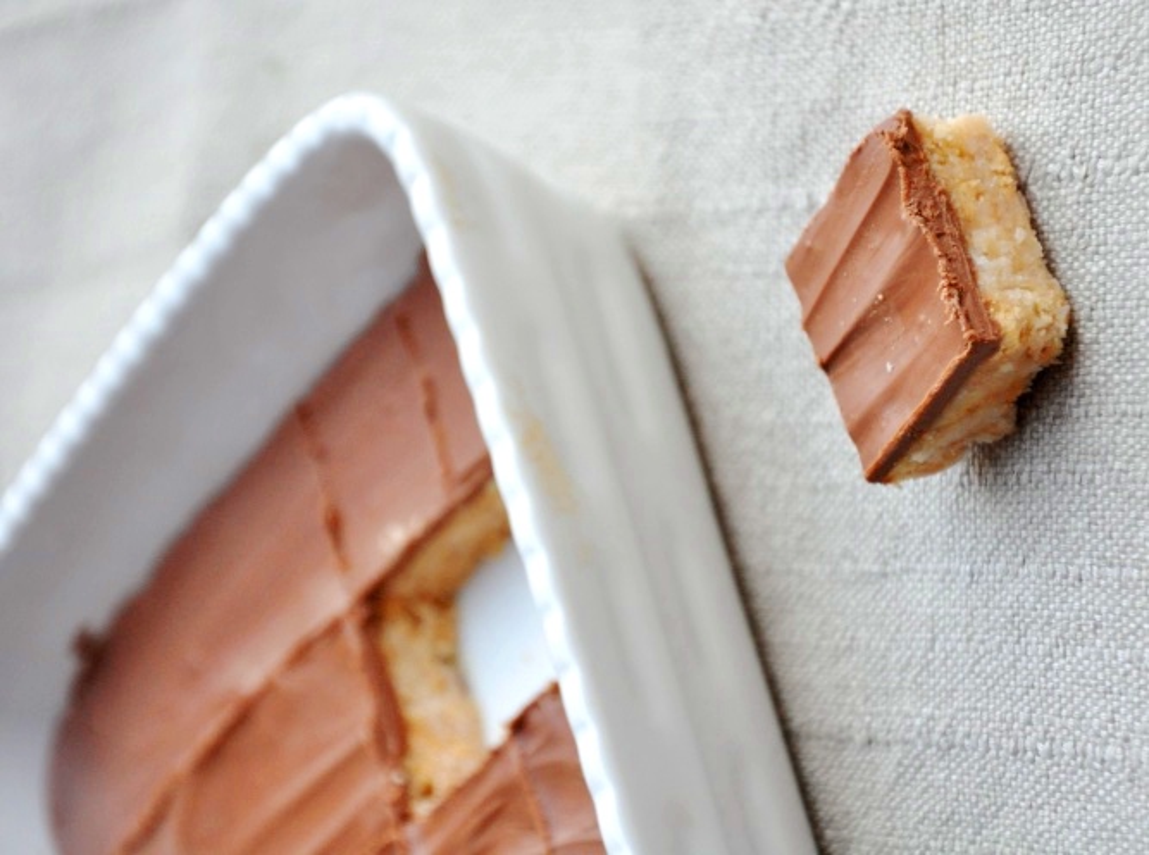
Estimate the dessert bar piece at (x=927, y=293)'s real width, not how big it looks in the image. 1.5 inches.
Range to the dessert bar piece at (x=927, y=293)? 9.8 inches.
